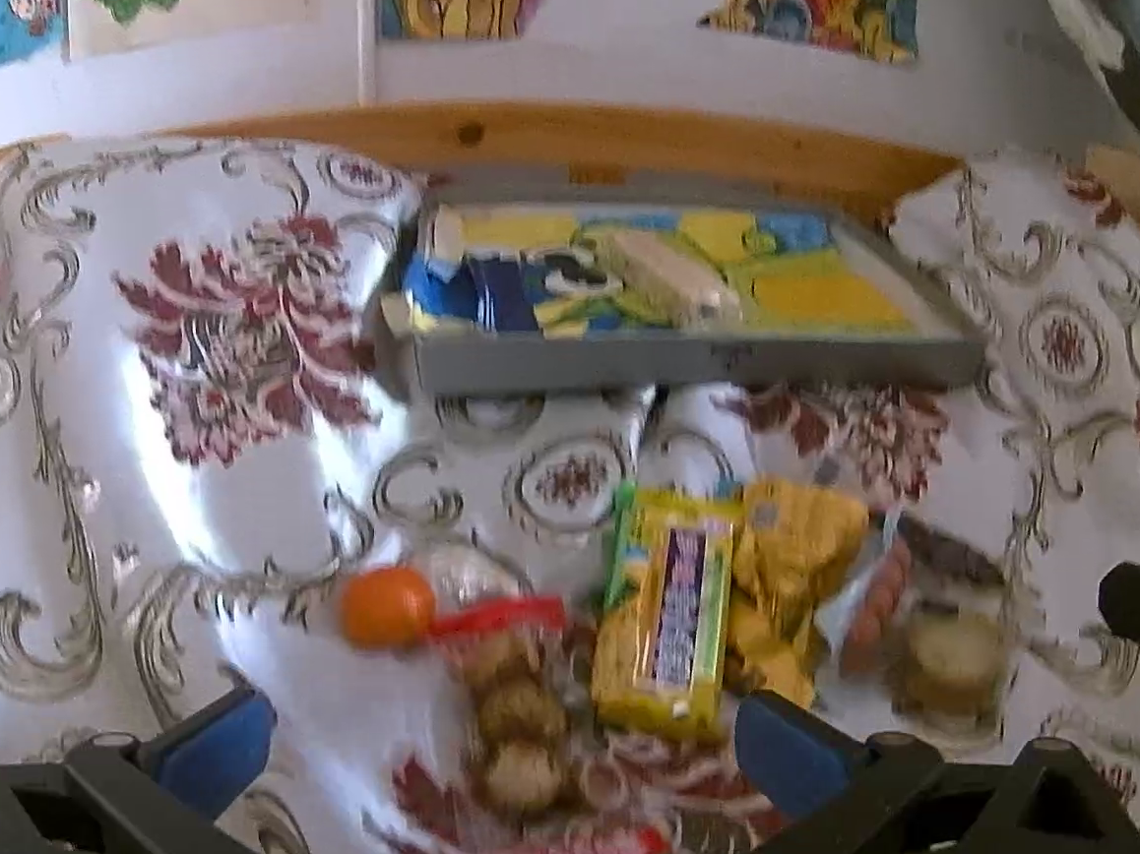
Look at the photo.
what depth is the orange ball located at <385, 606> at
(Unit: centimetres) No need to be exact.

28 cm

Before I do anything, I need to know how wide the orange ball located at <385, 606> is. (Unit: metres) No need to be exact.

0.04 m

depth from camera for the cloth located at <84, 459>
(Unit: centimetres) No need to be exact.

27 cm

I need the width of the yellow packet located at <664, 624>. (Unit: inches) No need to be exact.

2 in

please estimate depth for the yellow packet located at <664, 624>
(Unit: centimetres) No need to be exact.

28 cm

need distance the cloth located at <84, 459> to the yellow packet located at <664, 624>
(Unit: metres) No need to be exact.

0.25 m

